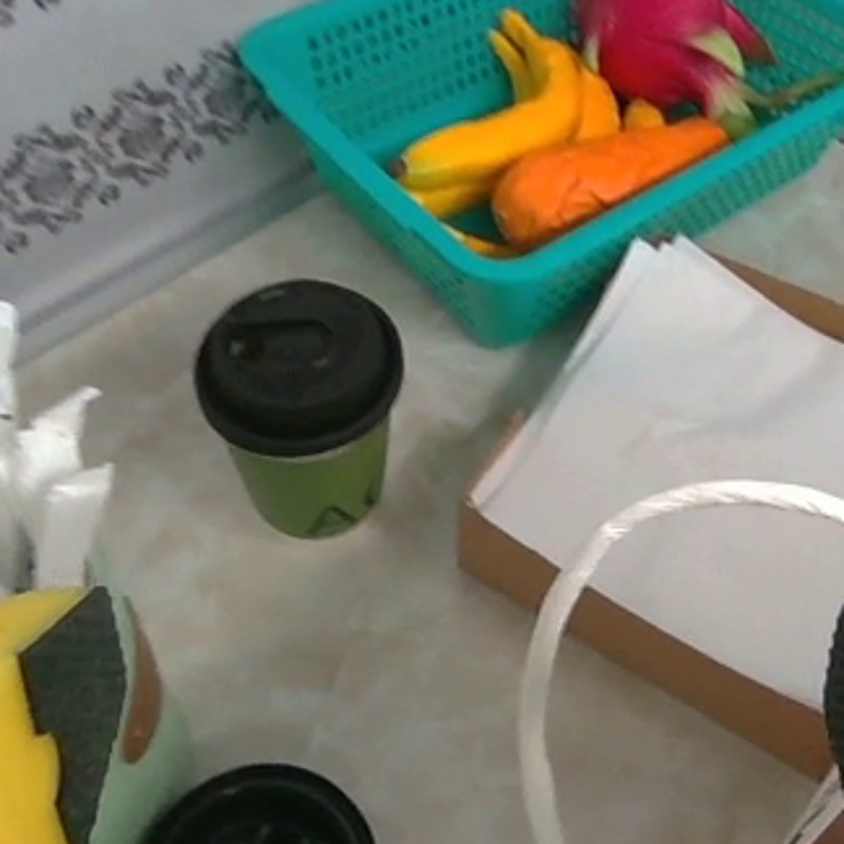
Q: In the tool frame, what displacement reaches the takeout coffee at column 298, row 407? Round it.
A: Measured from the fingertips in the gripper's own frame, the takeout coffee at column 298, row 407 lies 3 inches left, 6 inches down and 11 inches forward.
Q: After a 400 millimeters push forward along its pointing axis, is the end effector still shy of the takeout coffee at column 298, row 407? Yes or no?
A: no
